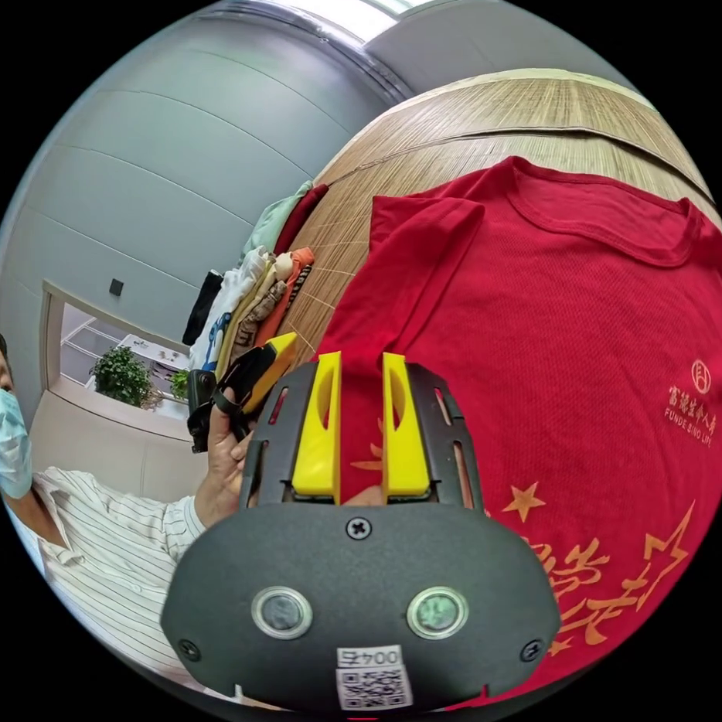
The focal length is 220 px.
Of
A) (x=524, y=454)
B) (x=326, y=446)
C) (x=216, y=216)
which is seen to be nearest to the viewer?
(x=326, y=446)

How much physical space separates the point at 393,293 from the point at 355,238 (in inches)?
7.42

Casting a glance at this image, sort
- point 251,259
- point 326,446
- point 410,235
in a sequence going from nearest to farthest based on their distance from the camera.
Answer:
point 326,446, point 410,235, point 251,259

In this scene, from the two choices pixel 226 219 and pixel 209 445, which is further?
pixel 226 219

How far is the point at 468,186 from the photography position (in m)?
0.179

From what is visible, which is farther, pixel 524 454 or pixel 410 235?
pixel 410 235

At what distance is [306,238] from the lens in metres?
0.518

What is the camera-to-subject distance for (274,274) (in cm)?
38.7

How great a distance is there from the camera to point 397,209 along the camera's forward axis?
8.66 inches

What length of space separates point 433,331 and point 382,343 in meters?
0.046

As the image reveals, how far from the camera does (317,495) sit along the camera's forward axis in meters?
0.060

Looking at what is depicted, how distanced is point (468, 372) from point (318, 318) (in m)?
0.231

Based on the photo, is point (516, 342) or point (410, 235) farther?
point (410, 235)

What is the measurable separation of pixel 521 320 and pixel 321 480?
0.479ft

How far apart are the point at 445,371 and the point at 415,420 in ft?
0.260

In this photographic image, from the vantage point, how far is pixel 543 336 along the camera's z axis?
105mm

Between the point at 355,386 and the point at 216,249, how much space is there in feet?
5.377

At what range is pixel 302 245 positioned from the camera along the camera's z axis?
518mm

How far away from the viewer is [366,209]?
333mm

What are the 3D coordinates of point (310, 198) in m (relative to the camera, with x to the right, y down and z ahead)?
(-0.167, -0.530, 0.584)

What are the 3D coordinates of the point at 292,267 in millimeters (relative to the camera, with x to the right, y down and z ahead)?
(-139, -189, 406)

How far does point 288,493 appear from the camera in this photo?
0.060 meters

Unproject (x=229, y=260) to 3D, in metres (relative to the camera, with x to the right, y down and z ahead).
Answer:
(-0.936, -0.716, 1.295)
